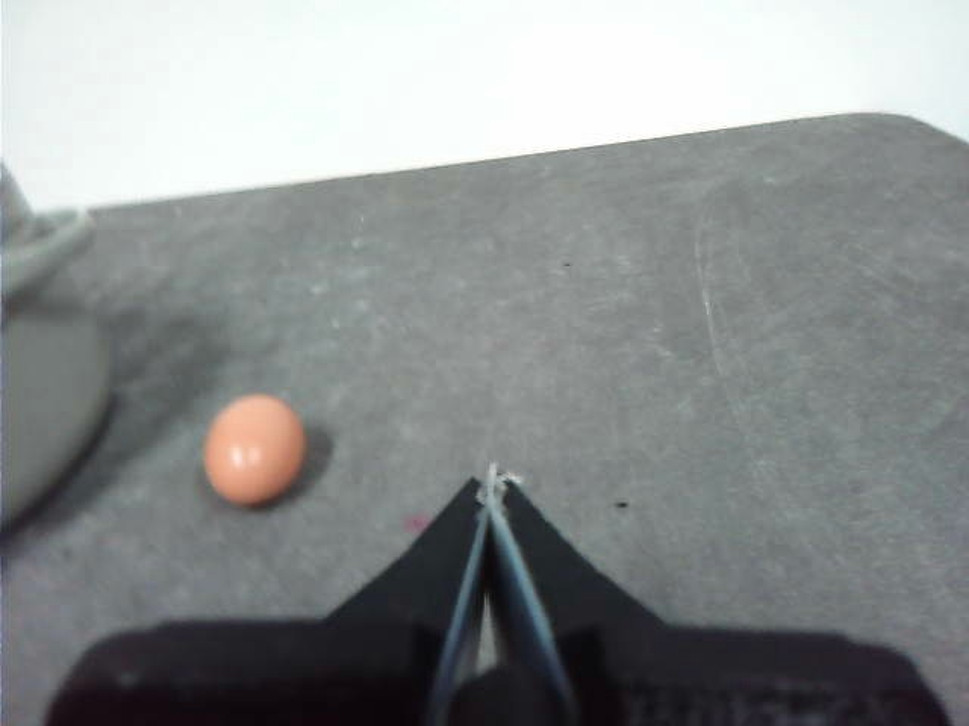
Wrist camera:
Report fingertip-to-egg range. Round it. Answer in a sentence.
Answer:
I estimate 20 cm.
